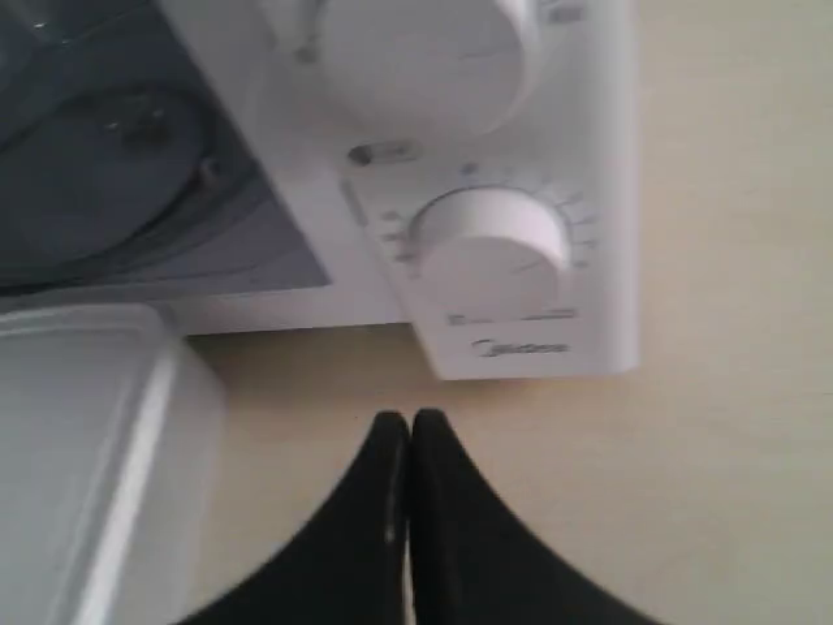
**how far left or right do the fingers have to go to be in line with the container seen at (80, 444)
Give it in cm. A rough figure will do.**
13cm left.

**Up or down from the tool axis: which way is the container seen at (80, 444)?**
Down.

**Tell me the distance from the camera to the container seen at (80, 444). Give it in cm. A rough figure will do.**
26cm.

